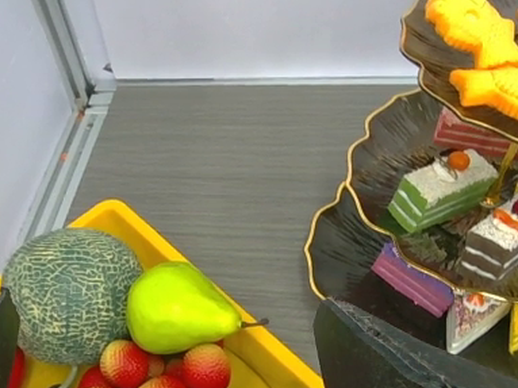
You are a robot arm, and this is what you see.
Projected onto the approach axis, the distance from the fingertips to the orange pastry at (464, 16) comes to 19.8 centimeters.
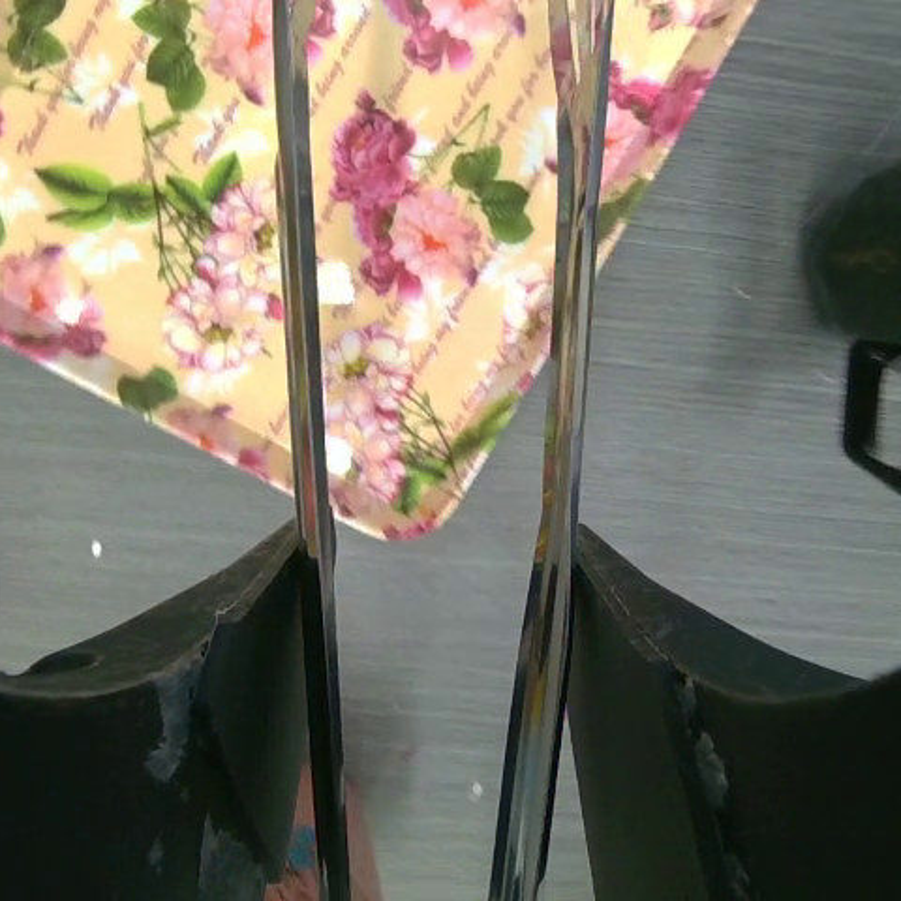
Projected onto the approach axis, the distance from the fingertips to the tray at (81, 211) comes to 14.2 centimeters.
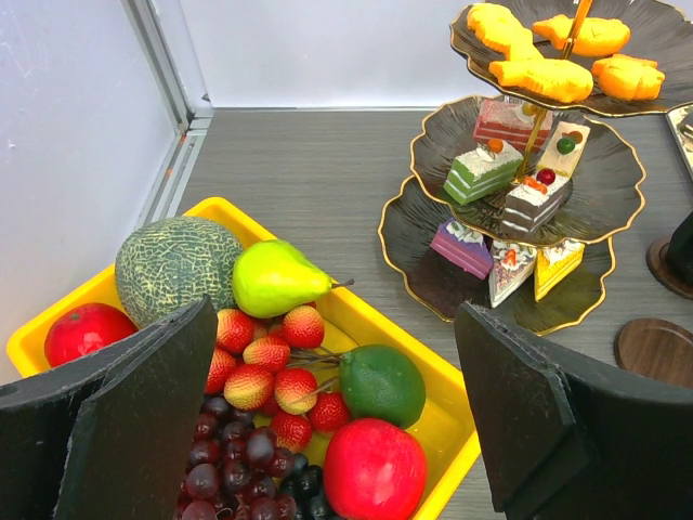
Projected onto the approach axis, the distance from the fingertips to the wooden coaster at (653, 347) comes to 11.5 centimeters.
